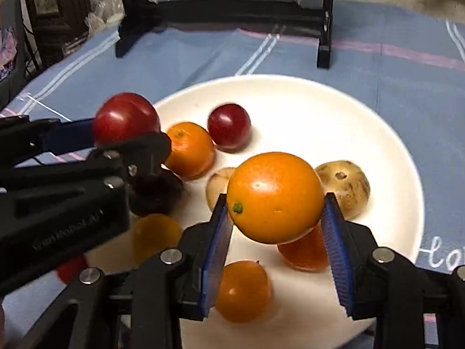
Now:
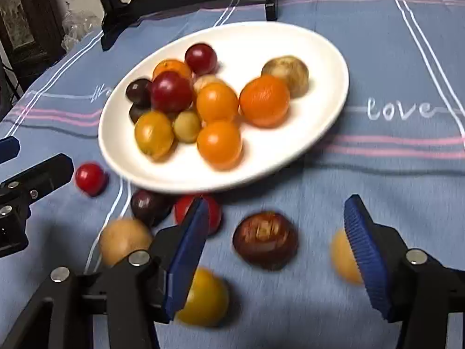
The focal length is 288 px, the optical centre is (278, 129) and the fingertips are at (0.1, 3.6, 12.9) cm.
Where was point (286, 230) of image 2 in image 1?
out of view
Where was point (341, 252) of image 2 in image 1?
out of view
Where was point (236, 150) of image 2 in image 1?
[261, 310]
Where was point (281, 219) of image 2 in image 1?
out of view
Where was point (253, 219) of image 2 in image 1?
out of view
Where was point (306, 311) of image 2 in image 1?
out of view
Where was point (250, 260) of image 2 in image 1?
out of view
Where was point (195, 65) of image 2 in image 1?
[220, 136]
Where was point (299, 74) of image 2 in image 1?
[358, 198]
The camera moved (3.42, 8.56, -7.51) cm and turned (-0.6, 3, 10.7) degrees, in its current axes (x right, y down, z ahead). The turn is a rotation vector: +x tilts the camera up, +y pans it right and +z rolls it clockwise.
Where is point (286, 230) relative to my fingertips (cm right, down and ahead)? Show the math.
In image 1: out of view, so can't triangulate
Depth by eye ≈ 17.1 cm
Right of the camera ≈ 0.5 cm
Down from the camera ≈ 6.3 cm
Offset = (right, down, depth) - fingertips = (0.5, 6.3, 17.1) - (0.1, 3.6, 12.9) = (0.4, 2.7, 4.2) cm
Between the fingers? no
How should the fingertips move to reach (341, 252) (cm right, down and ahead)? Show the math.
In image 1: out of view, so can't triangulate
Depth by eye ≈ 14.9 cm
Right of the camera ≈ 3.5 cm
Down from the camera ≈ 7.0 cm
Offset = (right, down, depth) - fingertips = (3.5, 7.0, 14.9) - (0.1, 3.6, 12.9) = (3.4, 3.4, 2.0) cm
Between the fingers? no
